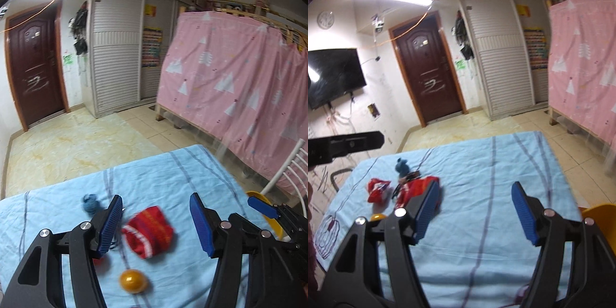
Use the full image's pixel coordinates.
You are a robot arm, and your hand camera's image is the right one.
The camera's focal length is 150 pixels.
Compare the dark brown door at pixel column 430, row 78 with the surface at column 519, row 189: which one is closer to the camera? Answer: the surface at column 519, row 189
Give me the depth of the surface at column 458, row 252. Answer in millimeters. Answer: 147 millimeters
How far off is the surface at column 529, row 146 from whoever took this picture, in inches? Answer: 10 inches
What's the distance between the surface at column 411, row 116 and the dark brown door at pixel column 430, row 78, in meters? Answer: 0.78 meters
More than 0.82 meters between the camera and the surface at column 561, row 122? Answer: yes
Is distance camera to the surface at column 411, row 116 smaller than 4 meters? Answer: yes
